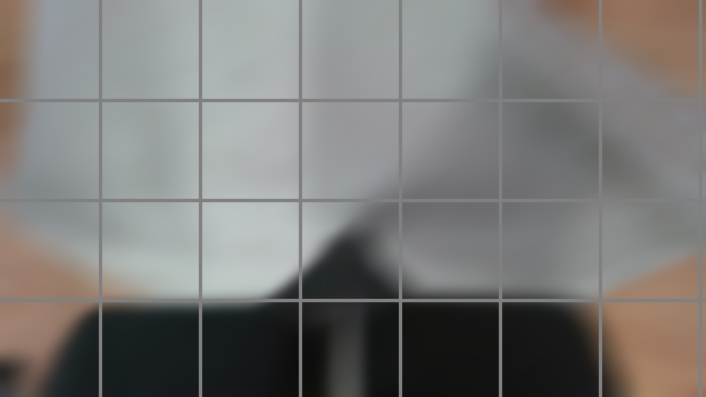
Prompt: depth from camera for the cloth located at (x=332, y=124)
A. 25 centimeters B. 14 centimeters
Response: B

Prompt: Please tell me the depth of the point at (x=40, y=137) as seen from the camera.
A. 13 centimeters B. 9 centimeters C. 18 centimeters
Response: C

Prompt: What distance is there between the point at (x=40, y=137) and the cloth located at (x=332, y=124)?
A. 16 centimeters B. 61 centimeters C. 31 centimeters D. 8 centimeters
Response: A

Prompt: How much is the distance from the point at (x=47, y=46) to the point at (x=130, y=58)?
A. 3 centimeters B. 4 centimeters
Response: B

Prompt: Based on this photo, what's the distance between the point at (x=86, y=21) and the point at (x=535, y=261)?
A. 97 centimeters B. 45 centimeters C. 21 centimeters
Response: C

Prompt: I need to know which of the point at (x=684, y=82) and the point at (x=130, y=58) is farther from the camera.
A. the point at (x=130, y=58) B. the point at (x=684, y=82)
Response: A

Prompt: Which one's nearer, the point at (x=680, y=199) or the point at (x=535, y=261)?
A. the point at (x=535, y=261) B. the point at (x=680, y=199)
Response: B

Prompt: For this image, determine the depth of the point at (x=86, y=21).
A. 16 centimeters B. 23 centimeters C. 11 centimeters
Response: A

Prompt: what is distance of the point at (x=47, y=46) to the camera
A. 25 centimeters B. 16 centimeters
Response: B

